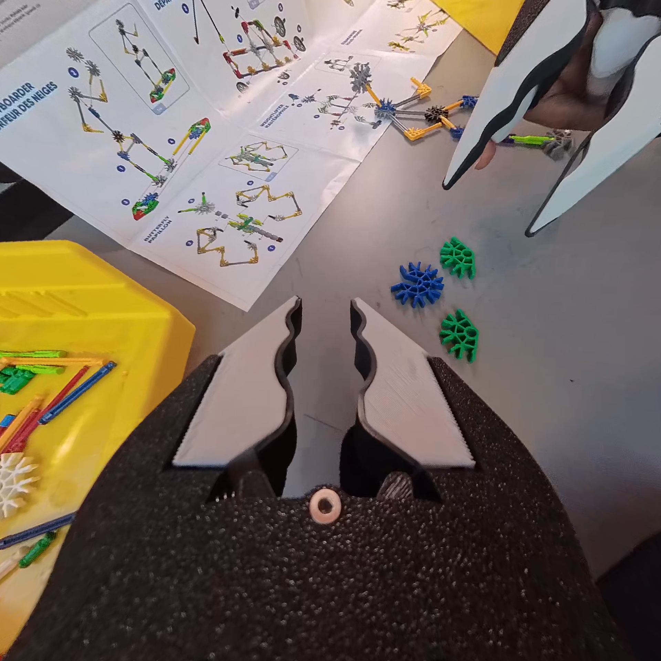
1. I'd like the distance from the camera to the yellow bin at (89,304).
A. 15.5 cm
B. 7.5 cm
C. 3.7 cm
A. 15.5 cm
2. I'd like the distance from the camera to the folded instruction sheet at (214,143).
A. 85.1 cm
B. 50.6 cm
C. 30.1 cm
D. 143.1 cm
C. 30.1 cm
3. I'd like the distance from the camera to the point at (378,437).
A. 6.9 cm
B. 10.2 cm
A. 6.9 cm
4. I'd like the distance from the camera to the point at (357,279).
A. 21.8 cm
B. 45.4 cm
A. 21.8 cm
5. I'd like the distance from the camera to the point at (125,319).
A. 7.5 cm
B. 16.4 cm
B. 16.4 cm
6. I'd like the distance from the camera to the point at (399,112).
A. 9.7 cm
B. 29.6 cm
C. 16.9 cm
B. 29.6 cm
